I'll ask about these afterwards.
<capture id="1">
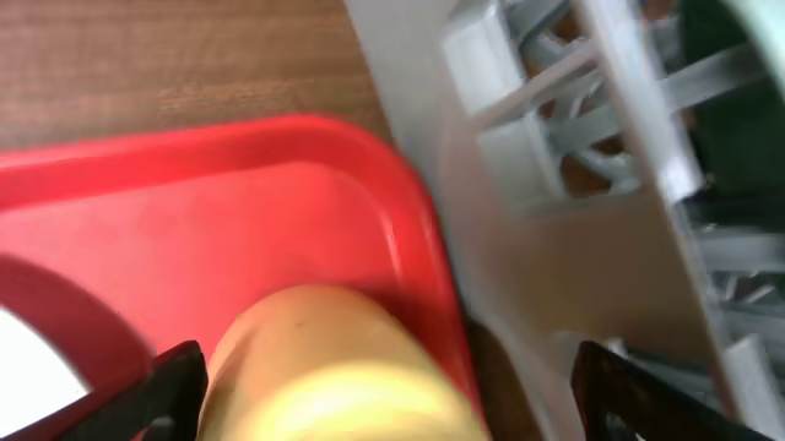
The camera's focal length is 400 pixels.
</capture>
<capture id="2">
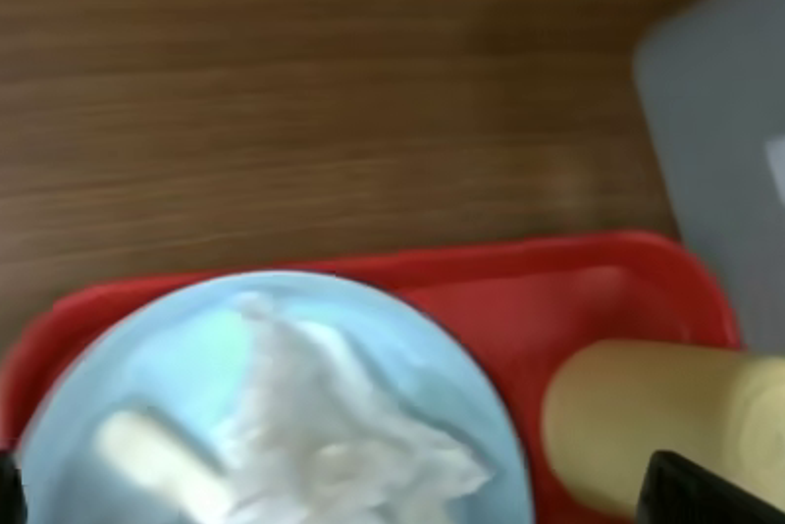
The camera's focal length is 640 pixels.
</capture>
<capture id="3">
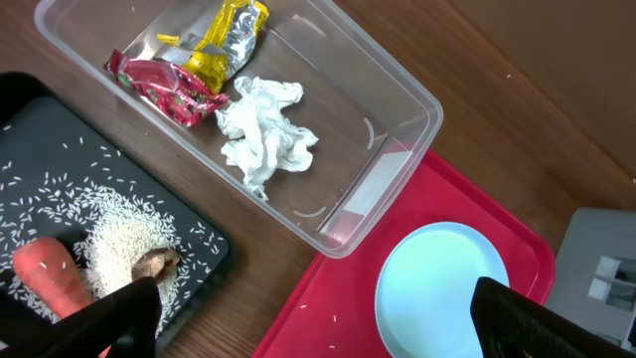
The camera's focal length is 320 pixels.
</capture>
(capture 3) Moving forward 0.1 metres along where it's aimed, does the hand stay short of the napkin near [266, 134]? yes
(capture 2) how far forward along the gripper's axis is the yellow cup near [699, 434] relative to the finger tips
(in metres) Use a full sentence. The forward distance from the fingertips along the gripper's axis to the yellow cup near [699, 434] is 0.083 metres.
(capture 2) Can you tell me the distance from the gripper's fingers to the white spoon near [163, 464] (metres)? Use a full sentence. The Euclidean distance from the gripper fingertips to the white spoon near [163, 464] is 0.157 metres.
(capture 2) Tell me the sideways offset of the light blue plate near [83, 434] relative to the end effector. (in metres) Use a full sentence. To line the gripper up with the light blue plate near [83, 434], it needs to move 0.088 metres left.
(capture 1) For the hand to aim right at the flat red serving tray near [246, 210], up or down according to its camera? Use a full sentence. For the fingers to point right at the flat red serving tray near [246, 210], the wrist-cam view says move up.
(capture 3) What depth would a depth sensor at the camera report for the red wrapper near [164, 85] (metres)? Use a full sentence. Along the camera's viewing axis, the red wrapper near [164, 85] is 0.336 metres out.
